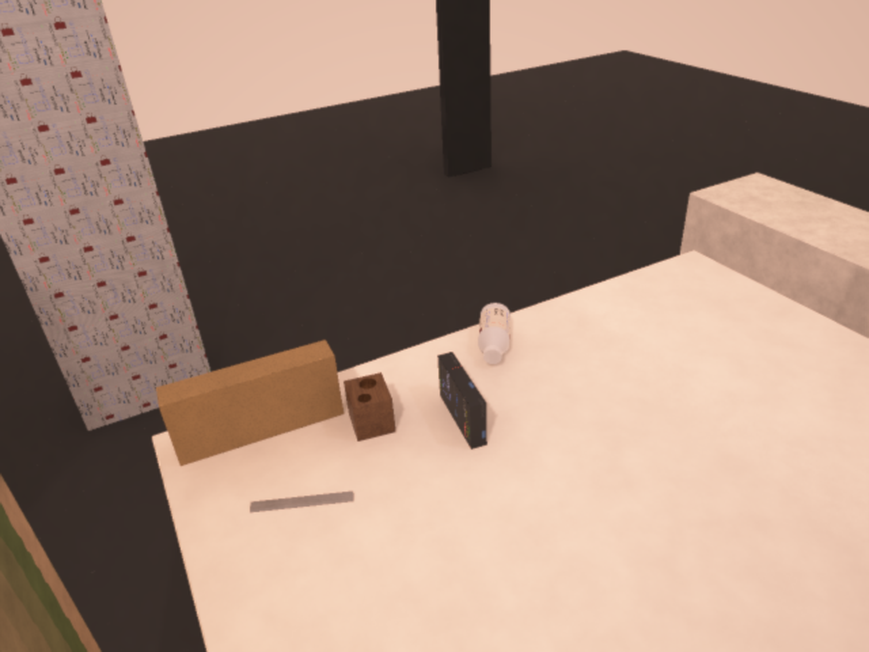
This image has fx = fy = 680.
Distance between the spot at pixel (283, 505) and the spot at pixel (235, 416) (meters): 0.16
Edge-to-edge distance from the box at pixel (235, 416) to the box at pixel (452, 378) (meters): 0.15
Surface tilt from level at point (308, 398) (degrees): 90
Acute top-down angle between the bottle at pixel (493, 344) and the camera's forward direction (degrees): 8
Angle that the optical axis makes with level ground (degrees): 33
